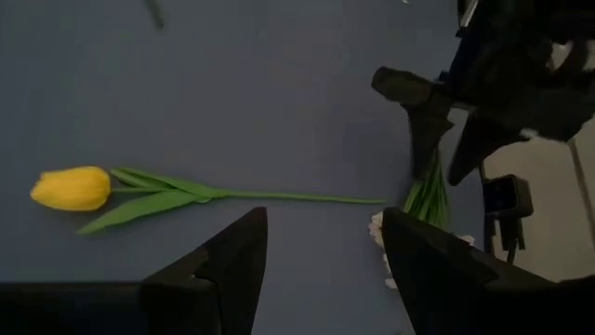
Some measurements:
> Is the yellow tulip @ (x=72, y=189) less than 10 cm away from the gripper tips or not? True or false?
false
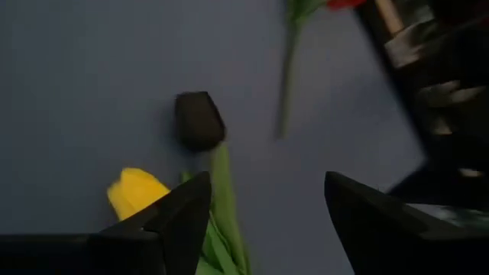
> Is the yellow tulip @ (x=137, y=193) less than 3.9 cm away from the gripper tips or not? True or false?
false
